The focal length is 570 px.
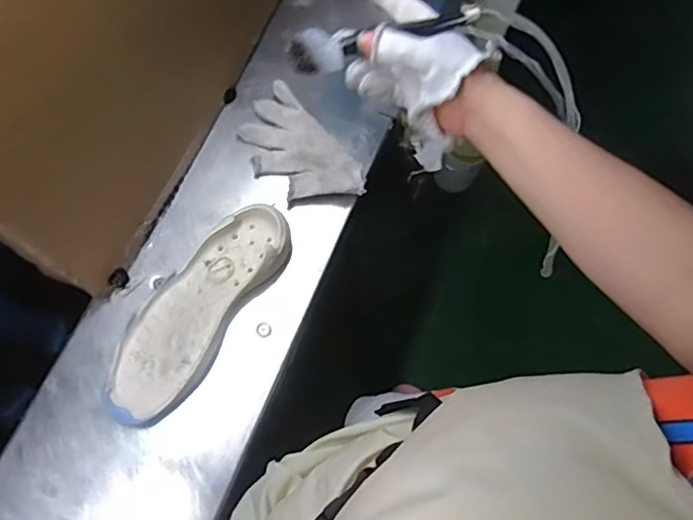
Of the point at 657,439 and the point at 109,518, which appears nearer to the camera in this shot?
the point at 657,439

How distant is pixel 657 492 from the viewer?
19.7cm

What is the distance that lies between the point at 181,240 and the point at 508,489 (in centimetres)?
56.0

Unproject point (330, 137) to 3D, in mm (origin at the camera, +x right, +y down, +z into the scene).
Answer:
(-22, -161, 746)

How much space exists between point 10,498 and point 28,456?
0.142 feet

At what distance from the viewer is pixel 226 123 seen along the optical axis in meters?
0.750

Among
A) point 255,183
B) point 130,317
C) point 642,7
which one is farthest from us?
point 642,7

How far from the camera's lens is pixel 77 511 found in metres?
0.590

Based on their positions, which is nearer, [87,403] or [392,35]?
[392,35]

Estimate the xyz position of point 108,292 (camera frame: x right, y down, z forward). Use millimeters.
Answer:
(-282, 38, 664)

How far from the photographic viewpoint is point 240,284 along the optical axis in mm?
660

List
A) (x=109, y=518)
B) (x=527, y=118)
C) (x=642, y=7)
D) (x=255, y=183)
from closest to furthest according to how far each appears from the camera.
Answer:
(x=527, y=118) → (x=109, y=518) → (x=255, y=183) → (x=642, y=7)

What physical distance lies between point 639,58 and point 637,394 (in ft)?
7.244

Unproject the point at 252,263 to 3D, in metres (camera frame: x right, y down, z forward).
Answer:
(-0.113, 0.004, 0.674)

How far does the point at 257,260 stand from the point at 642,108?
2.054m

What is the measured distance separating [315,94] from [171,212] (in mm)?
248

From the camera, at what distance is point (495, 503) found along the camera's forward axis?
226mm

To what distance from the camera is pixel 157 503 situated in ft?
1.976

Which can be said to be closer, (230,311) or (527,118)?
(527,118)

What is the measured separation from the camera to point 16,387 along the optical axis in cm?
67.9

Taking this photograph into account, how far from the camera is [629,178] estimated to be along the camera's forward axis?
0.401m

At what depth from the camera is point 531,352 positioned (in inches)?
59.66

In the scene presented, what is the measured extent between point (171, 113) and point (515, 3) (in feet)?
2.042
